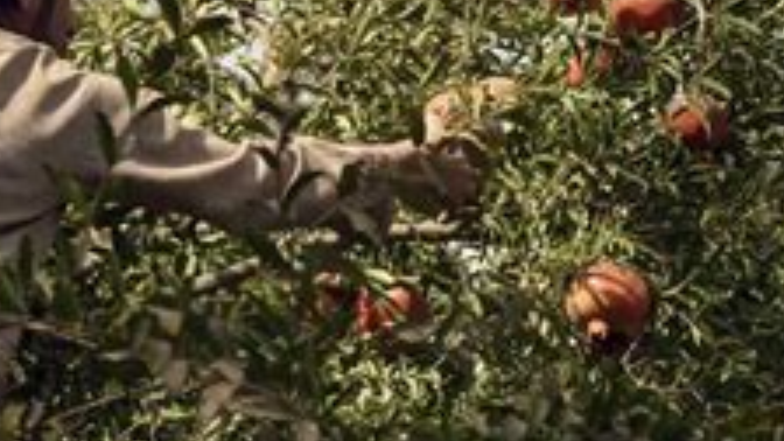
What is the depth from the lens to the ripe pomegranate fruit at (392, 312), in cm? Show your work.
Edges: (354, 314), (429, 303)
Real size across the view: about 10.5 cm
Size in the image = sqrt((429 - 354)^2 + (314 - 303)^2) = 76 px
Focal length: about 6800 px
Depth = focal length * real size / size in the image = 6800 * 10.5 / 76 = 939.5 cm
